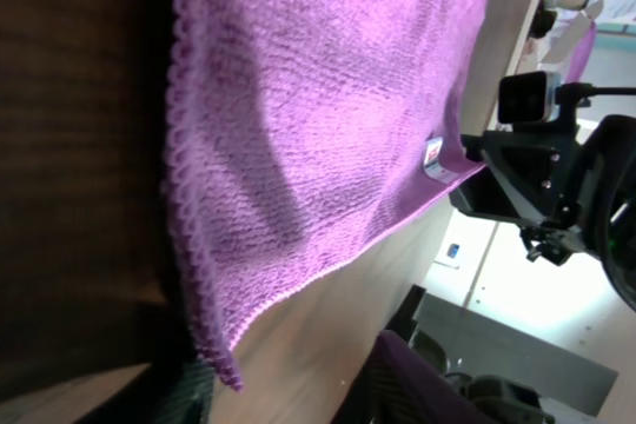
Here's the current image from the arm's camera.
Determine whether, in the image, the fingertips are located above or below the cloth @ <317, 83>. Below.
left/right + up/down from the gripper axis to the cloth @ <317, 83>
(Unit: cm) Right: 0.7 cm, then up: 5.9 cm.
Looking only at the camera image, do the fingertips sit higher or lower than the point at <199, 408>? Higher.
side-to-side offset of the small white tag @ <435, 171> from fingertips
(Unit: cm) Right: 9.8 cm.
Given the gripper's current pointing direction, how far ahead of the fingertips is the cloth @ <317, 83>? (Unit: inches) Roughly 1.2 in.
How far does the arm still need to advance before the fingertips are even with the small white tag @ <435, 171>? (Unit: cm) Roughly 17.3 cm.
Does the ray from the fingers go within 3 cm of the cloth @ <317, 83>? No.
